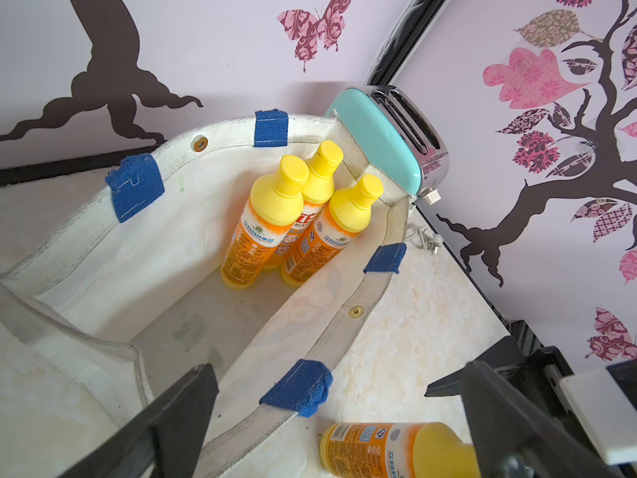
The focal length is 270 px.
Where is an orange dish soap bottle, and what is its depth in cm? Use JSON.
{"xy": [276, 203], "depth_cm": 25.9}
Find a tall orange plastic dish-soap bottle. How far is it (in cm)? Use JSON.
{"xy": [342, 220], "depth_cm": 30.4}
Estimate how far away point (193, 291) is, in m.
0.373
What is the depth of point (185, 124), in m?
0.490
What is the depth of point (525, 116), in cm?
59.7
